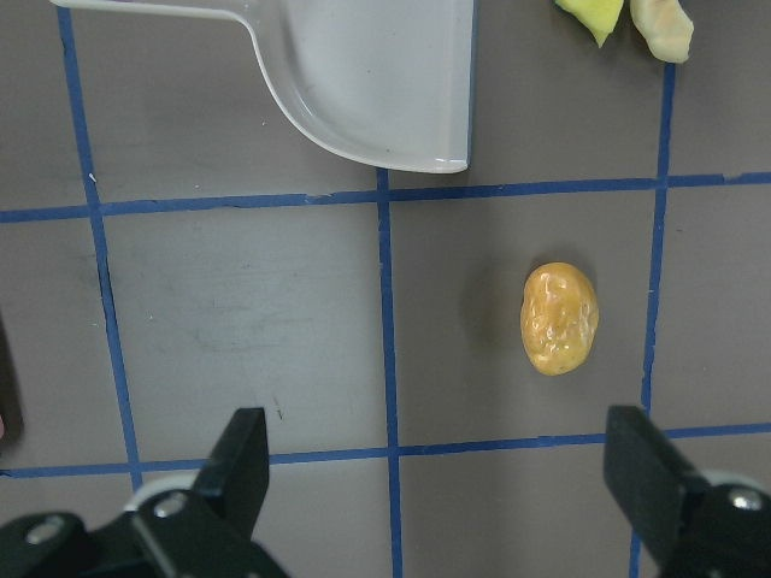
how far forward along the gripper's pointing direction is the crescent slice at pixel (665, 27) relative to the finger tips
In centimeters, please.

32.2 centimeters.

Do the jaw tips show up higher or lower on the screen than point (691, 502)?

Higher.

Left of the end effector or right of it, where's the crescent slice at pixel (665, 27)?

Right.

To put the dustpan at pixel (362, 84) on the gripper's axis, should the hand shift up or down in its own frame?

Up.

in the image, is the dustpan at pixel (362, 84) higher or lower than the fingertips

Higher.

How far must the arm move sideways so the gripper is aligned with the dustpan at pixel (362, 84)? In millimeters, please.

Left by 46 millimeters.

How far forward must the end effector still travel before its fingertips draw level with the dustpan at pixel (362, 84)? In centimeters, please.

32.6 centimeters.

